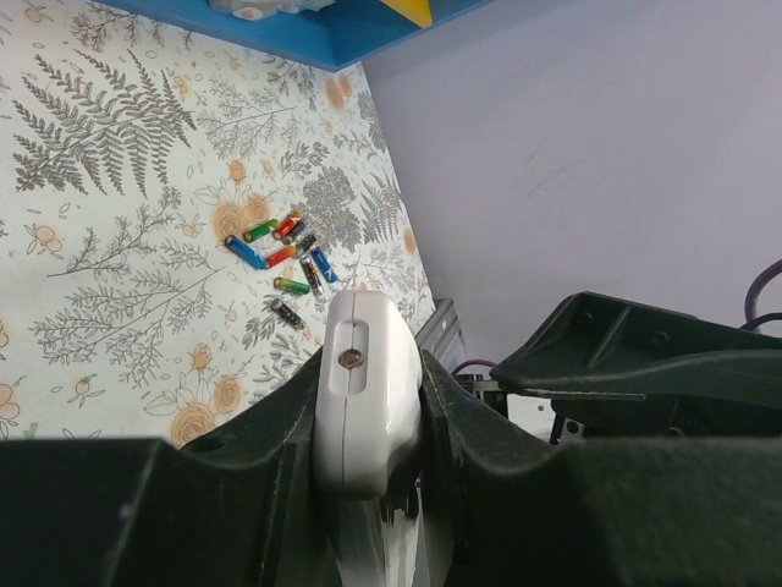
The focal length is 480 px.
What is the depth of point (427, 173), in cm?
76.3
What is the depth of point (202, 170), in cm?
39.5
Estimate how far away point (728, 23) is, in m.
0.551
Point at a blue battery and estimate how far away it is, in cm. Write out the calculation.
Pixel: (235, 243)
Edge pixels: (226, 237), (267, 269)
Apparent span = √((267 - 226)² + (269 - 237)²) = 52 px
Real span ≈ 4.7 cm
Distance = focal length · real span / apparent span = 480 · 4.7 / 52 = 43.4 cm
